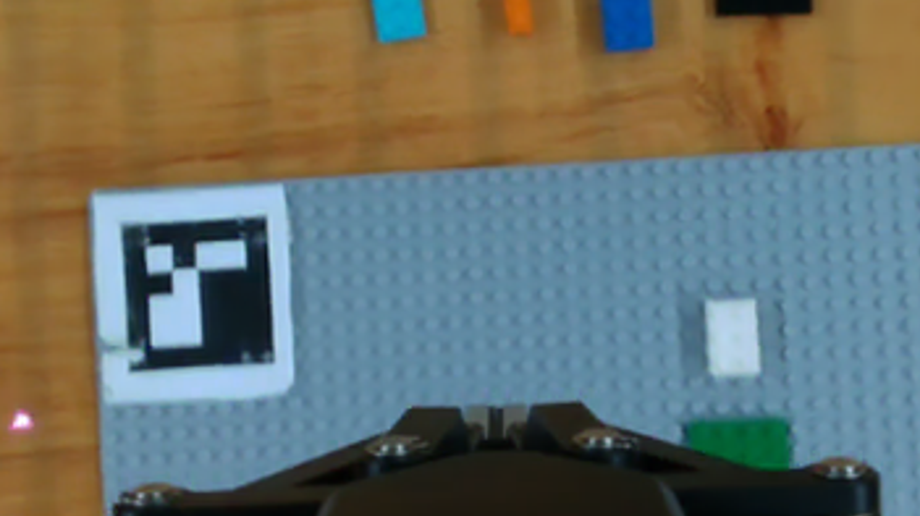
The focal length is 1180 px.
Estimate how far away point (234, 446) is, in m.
0.404
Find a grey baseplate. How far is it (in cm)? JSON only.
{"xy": [916, 417], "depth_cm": 39.3}
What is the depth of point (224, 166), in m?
0.408
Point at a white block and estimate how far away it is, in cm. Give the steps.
Location: (729, 333)
Endpoints: (730, 301), (734, 379)
Size in pixels = √((734 − 730)² + (379 − 301)²) = 78 px
Physical size ≈ 2.6 cm
Distance = focal length × physical size / size in pixels = 1180 × 2.6 / 78 = 39.3 cm
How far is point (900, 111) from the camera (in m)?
0.398
